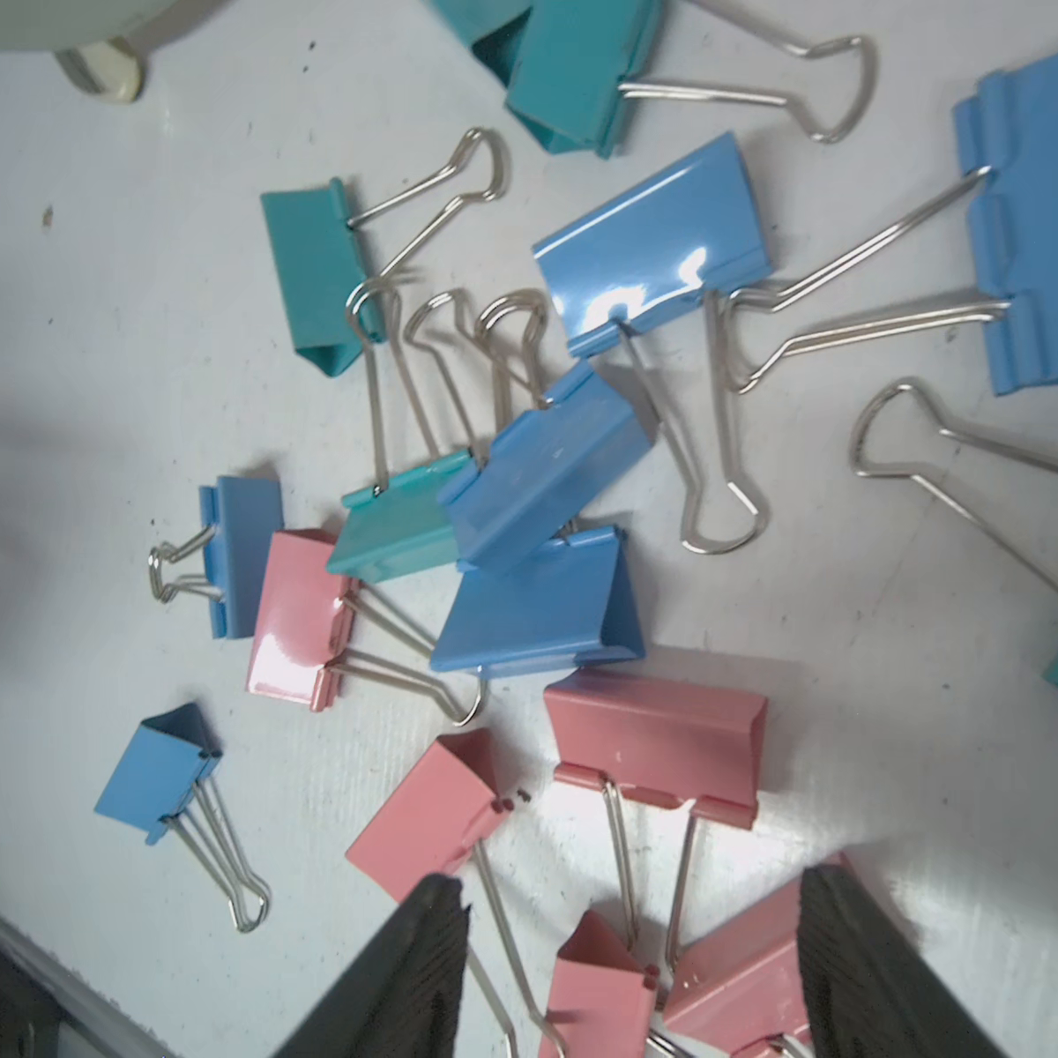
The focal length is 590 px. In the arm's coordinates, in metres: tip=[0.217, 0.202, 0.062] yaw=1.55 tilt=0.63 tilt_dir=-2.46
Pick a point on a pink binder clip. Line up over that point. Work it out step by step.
Pink binder clip: at (313, 604)
Spot straight below the gripper: (682, 806)
Error right in the image ≈ -0.113 m
Error up in the image ≈ 0.035 m
Image right, in the arm's axes = (cos(yaw), sin(yaw)) = (cos(1.55), sin(1.55)) = (0.021, 1.000)
Image up, in the arm's axes = (-sin(yaw), cos(yaw)) = (-1.000, 0.021)
Move = error right × image right + error up × image up = -0.113 × (0.021, 1.000) + 0.035 × (-1.000, 0.021) = (-0.037, -0.112) m
New position = tip + move = (0.217, 0.202) + (-0.037, -0.112) = (0.180, 0.090) m
Length of the move = √((-0.037)² + (-0.112)²) = 0.118 m
Lined up before the move (within 0.02 m)? 0.118 ≥ 0.02, so no
